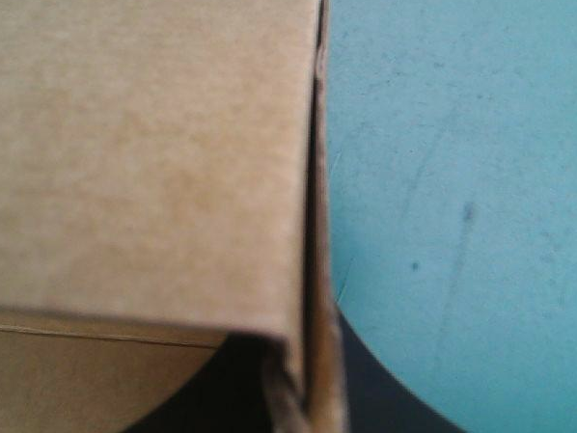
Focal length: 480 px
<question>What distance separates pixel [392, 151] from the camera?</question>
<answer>24.2 cm</answer>
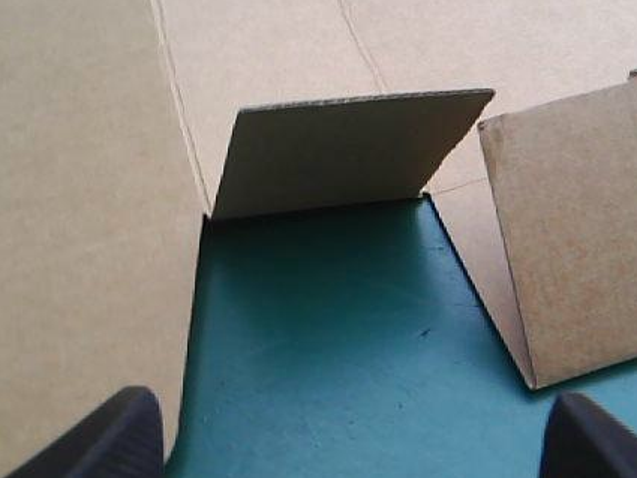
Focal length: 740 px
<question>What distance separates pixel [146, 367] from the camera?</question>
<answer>28.2 cm</answer>
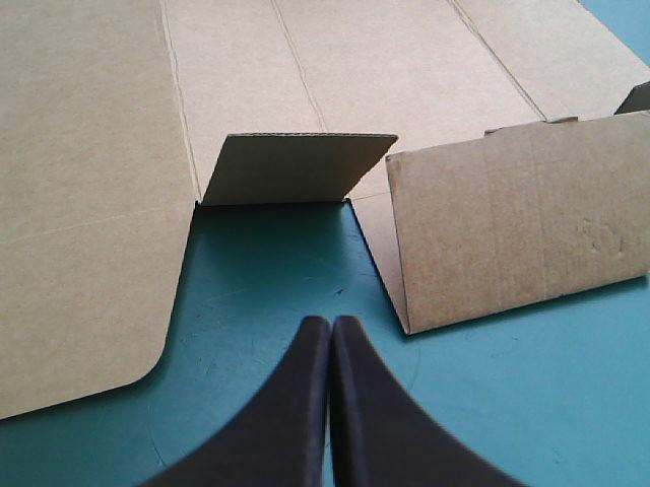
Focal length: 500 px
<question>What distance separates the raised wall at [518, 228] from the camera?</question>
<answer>28.3 cm</answer>
